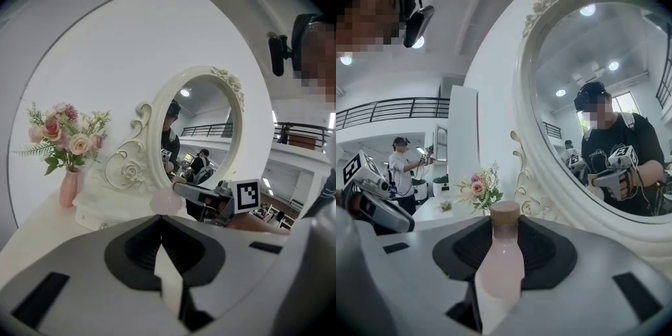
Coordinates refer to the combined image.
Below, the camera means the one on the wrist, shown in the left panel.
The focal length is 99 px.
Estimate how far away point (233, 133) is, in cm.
46.9
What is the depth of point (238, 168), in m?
0.488
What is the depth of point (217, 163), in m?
0.499
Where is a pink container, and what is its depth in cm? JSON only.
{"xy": [166, 202], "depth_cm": 23.7}
